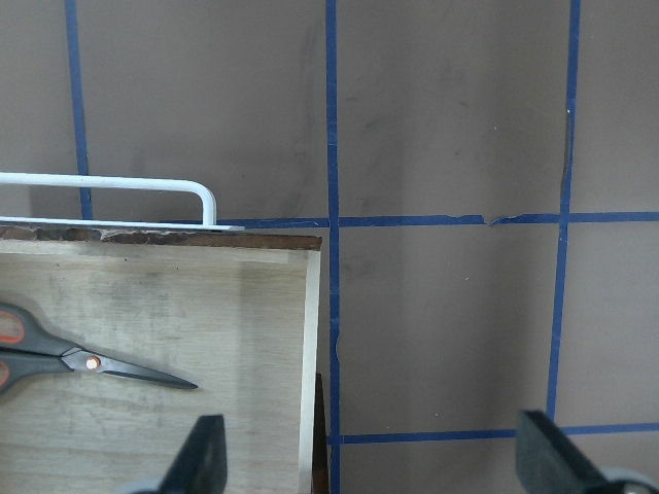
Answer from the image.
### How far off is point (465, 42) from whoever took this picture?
45.9 centimetres

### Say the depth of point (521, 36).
46.1 centimetres

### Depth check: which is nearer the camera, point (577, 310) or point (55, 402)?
point (55, 402)

